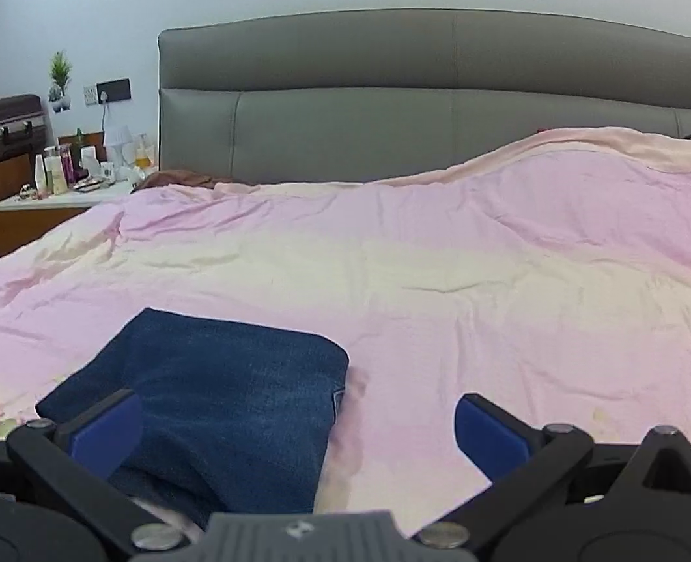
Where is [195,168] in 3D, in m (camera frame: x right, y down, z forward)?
(-0.471, -0.358, 1.474)

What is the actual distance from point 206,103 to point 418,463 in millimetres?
1364

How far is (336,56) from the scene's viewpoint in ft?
4.367

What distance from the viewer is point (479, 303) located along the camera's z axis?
2.195 feet

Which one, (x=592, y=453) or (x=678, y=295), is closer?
(x=592, y=453)

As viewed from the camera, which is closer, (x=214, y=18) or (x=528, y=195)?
(x=528, y=195)

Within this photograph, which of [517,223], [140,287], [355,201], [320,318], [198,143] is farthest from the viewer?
[198,143]

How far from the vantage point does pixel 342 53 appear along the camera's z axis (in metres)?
1.325

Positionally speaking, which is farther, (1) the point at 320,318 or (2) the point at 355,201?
(2) the point at 355,201

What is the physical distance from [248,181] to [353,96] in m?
0.394

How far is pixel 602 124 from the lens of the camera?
44.29 inches

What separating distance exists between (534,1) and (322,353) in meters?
1.293

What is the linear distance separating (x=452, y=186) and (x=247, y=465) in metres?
0.839

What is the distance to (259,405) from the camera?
454 millimetres

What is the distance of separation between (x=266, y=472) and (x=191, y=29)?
1.590 metres

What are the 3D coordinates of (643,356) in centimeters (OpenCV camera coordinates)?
(37.9, 9.5, 53.1)

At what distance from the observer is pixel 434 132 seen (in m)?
1.253

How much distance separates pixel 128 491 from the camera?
14.15 inches

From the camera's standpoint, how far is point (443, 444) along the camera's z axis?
1.411ft

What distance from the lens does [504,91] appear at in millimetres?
1223

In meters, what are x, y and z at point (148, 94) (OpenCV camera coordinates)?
(-0.748, -0.722, 1.683)

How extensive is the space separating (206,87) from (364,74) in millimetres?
526

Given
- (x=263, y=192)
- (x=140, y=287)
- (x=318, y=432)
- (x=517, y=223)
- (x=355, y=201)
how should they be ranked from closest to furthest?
1. (x=318, y=432)
2. (x=140, y=287)
3. (x=517, y=223)
4. (x=355, y=201)
5. (x=263, y=192)
